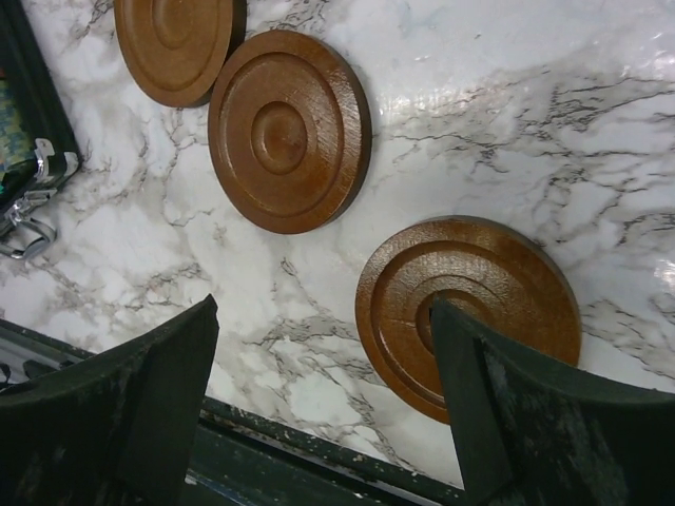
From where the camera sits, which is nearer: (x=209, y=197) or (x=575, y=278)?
(x=575, y=278)

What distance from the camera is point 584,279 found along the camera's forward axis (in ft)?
0.577

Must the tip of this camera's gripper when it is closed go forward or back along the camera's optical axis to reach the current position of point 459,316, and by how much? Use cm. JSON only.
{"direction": "back", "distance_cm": 2.7}

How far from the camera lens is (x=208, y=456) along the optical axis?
14.53 inches

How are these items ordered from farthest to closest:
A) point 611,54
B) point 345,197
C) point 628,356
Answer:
point 345,197
point 628,356
point 611,54

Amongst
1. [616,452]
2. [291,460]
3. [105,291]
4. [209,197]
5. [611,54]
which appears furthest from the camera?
[105,291]

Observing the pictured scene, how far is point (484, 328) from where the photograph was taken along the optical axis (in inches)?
4.45

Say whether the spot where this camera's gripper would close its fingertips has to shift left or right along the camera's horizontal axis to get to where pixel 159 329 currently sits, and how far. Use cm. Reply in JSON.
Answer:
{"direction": "left", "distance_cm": 4.4}

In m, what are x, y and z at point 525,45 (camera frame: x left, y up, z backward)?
(-0.075, 0.085, -0.166)

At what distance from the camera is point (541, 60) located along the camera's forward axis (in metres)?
0.165

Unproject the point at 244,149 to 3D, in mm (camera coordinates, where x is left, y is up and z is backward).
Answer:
(58, 63, -247)

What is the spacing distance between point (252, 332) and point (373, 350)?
0.107 metres

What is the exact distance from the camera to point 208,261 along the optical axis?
30.4cm

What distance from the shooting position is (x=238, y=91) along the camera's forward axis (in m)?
0.237

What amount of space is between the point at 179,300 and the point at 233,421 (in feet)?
0.355

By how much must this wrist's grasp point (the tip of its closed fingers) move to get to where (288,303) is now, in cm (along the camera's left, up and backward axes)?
(2.8, -1.2, -12.3)

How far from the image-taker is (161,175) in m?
0.308

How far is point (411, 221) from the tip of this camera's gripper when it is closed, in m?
0.084

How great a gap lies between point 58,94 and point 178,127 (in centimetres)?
15.6

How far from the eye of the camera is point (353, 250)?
23.5 centimetres

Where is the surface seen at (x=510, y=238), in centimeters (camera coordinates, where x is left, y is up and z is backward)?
(-7.3, 0.7, -17.7)

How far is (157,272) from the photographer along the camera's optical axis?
343mm

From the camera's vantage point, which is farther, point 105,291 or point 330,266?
point 105,291

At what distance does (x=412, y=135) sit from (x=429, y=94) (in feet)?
0.065

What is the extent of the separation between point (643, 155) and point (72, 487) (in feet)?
0.648

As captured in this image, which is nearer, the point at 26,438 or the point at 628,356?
the point at 26,438

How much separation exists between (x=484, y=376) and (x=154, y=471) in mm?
81
